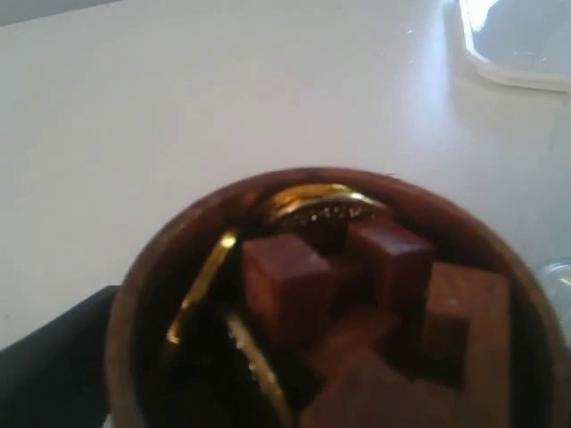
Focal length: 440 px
**Question:** So how far away from us is the spot at (463, 74) in this picture? Reply in plain English.
**Answer:** The spot at (463, 74) lies at roughly 29.3 cm from the camera.

**Question:** Which is the closer of the two, the spot at (350, 37) or the spot at (14, 235)? Reply in plain English.
**Answer:** Of the spot at (14, 235) and the spot at (350, 37), the one nearer the lens is the spot at (14, 235).

**Question:** Estimate the distance from the camera to the spot at (453, 68). Reply in plain English.
**Answer:** Relative to the camera, the spot at (453, 68) sits at a depth of 30.0 cm.

